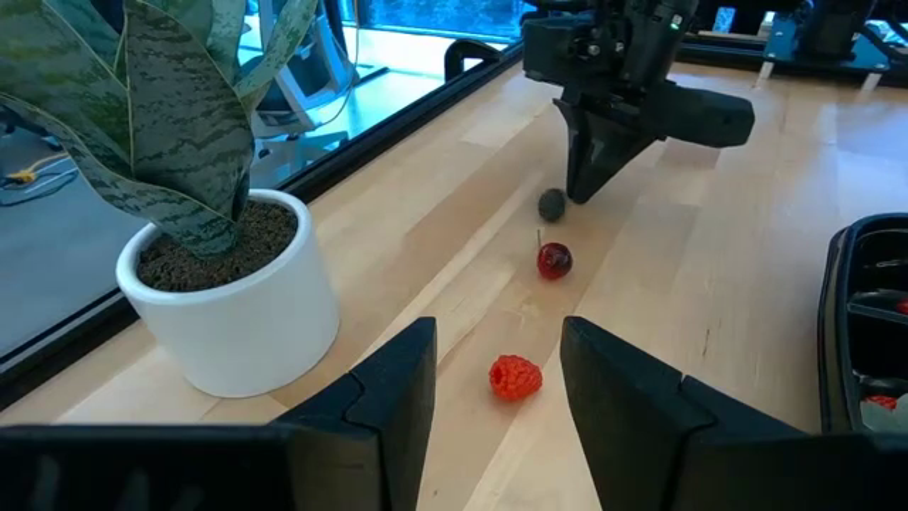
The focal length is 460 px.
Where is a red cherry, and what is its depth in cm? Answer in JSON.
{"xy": [552, 261], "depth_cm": 29.7}
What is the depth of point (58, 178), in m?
2.080
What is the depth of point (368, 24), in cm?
352.7
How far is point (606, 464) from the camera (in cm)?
8.1
